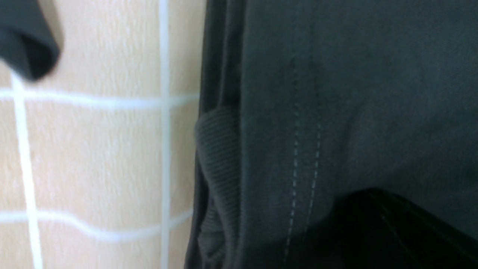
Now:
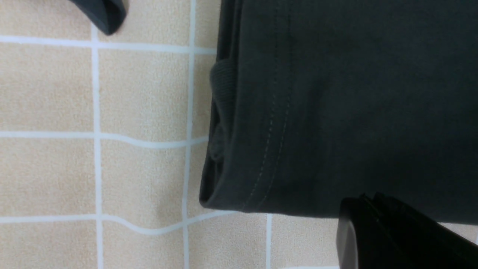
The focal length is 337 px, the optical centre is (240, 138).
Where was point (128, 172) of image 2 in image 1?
out of view
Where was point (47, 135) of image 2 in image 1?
out of view
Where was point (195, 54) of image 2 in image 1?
[171, 108]
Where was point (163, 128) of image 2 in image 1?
[125, 212]
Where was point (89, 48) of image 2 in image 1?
[11, 100]
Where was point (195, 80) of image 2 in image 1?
[172, 144]
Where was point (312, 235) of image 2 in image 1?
out of view
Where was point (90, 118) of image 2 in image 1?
[19, 200]
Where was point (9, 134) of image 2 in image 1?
out of view
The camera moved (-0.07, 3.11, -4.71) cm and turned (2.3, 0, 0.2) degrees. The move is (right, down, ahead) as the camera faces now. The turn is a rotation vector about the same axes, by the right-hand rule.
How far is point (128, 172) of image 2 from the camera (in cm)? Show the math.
Same point in image 1: out of view, so can't triangulate
Depth ≈ 15.2 cm
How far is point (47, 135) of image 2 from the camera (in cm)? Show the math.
Same point in image 1: out of view, so can't triangulate
Depth ≈ 14.5 cm
